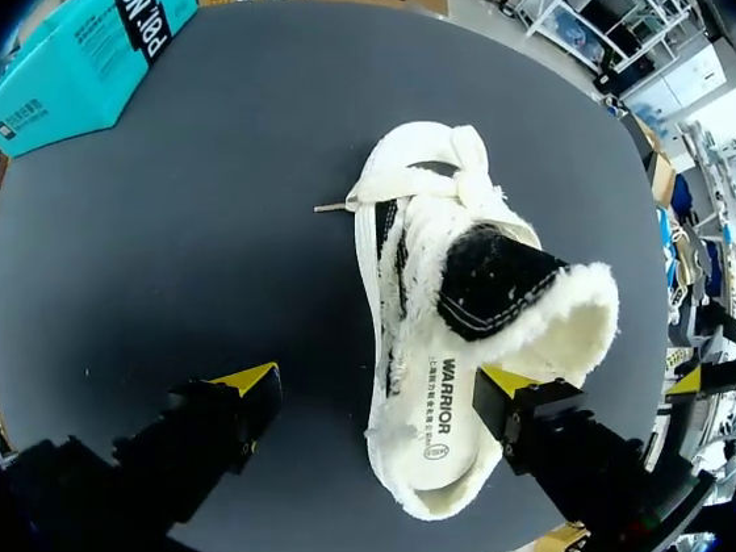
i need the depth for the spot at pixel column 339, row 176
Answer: Roughly 19.0 centimeters.
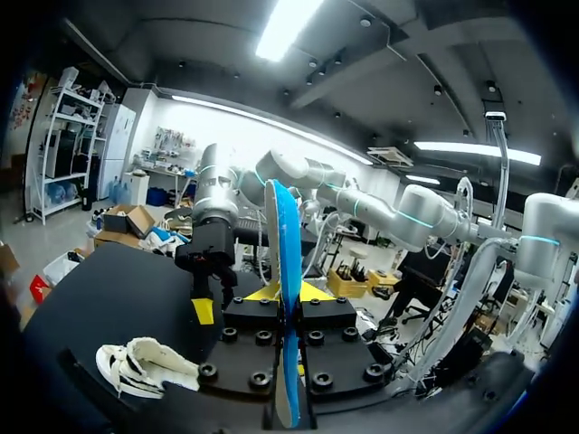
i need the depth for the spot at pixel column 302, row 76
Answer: Roughly 311.2 centimeters.
